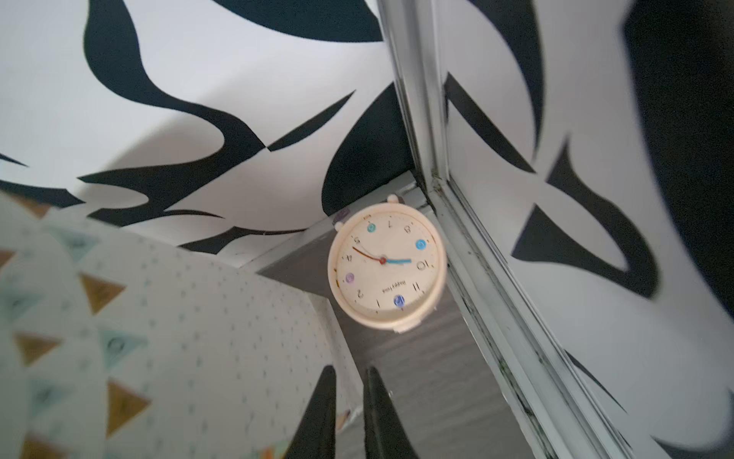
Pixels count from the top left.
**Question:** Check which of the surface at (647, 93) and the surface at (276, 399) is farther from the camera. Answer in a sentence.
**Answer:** That would be the surface at (276, 399).

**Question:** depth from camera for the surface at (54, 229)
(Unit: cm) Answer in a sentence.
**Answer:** The camera is 10.5 cm from the surface at (54, 229).

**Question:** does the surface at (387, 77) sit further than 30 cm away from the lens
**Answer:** no

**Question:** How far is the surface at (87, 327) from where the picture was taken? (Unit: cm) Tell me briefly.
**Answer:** Estimated at 9.6 cm.

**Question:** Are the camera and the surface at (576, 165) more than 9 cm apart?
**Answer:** yes

